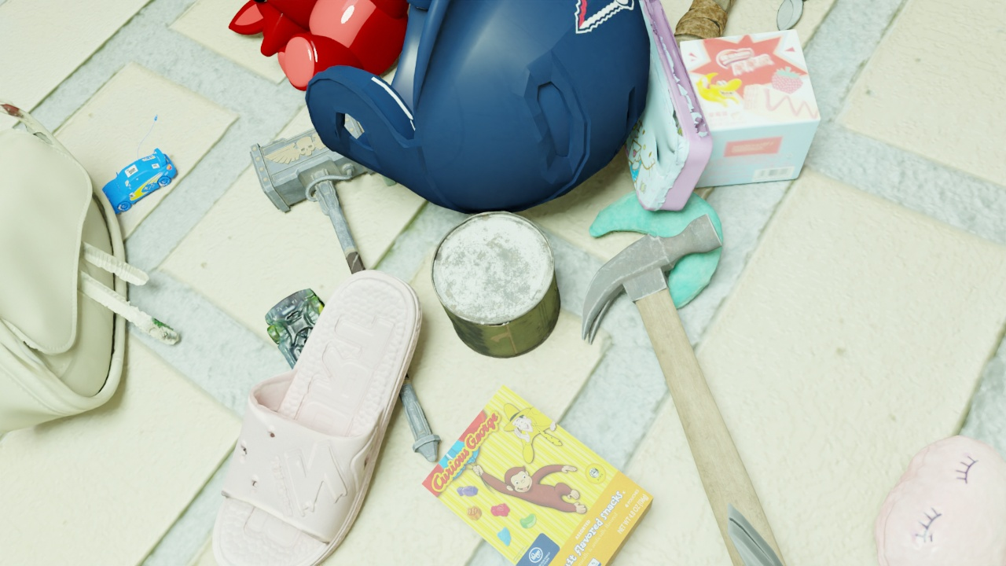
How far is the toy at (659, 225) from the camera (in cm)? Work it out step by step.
Edges: (609, 204), (707, 286)
Actual span across the line of sight: about 10.1 cm
Span in pixels = sqrt((707 - 609)^2 + (286 - 204)^2) = 128 px
Focal length: about 720 px
Distance from the camera = focal length * actual span / span in pixels = 720 * 10.1 / 128 = 56.8 cm
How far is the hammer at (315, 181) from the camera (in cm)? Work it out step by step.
Edges: (334, 152), (415, 453)
Actual span across the line of sight: about 25.5 cm
Span in pixels = sqrt((415 - 334)^2 + (453 - 152)^2) = 312 px
Distance from the camera = focal length * actual span / span in pixels = 720 * 25.5 / 312 = 58.8 cm
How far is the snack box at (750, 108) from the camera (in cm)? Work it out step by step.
Edges: (744, 34), (763, 181)
Actual span across the line of sight: about 12.0 cm
Span in pixels = sqrt((763 - 744)^2 + (181 - 34)^2) = 148 px
Distance from the camera = focal length * actual span / span in pixels = 720 * 12.0 / 148 = 58.4 cm
